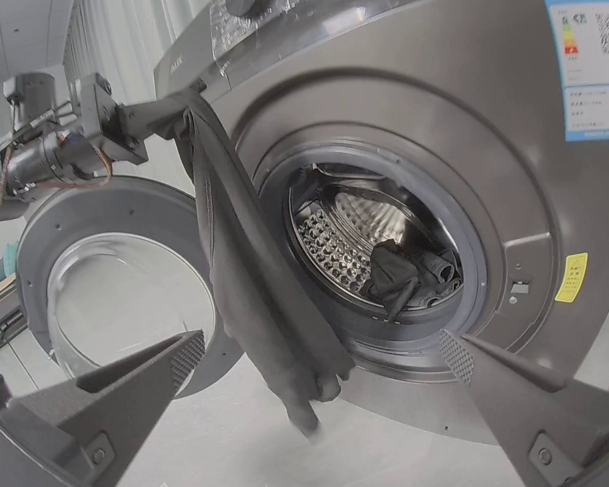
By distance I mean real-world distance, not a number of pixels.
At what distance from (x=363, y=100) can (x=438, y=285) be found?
0.335 meters

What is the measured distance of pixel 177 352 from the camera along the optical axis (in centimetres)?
8.7

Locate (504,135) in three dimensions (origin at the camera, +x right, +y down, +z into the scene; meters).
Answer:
(0.144, -0.073, 0.138)

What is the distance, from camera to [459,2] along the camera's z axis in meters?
0.102

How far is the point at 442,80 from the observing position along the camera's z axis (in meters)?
0.143

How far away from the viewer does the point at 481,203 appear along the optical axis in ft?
0.611

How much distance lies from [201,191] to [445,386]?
1.396 feet

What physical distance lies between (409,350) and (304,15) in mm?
422

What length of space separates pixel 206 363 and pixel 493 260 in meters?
0.496

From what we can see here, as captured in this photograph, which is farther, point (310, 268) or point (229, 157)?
point (310, 268)

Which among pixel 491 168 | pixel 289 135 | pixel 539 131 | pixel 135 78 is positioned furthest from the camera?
pixel 135 78

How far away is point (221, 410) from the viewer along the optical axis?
0.680 m

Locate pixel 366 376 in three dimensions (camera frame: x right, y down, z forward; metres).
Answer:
(0.115, 0.260, 0.459)

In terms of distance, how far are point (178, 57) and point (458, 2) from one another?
36.5cm

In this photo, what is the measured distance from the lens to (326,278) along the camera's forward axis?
486mm

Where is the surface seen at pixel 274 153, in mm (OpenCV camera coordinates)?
(-37, -110, 296)

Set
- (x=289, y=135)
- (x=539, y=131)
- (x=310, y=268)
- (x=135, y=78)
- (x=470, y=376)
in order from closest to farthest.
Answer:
(x=470, y=376), (x=539, y=131), (x=289, y=135), (x=310, y=268), (x=135, y=78)

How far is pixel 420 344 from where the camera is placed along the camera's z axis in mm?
323

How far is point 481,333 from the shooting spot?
0.249 metres

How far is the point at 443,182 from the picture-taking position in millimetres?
195

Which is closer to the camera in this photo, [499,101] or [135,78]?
[499,101]

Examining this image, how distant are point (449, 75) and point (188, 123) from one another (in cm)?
21.9

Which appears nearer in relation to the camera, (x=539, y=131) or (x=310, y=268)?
(x=539, y=131)
